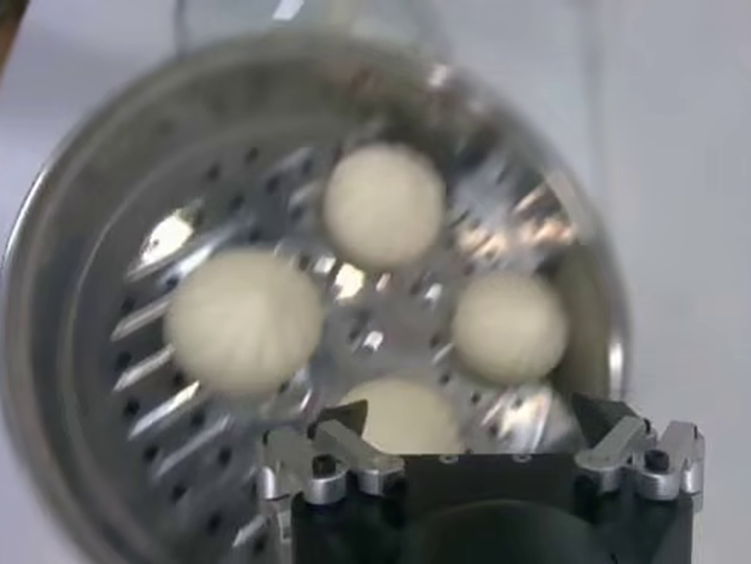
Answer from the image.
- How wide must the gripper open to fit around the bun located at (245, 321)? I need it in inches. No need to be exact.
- Approx. 3 in.
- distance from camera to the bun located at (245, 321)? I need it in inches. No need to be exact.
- Approx. 9 in.
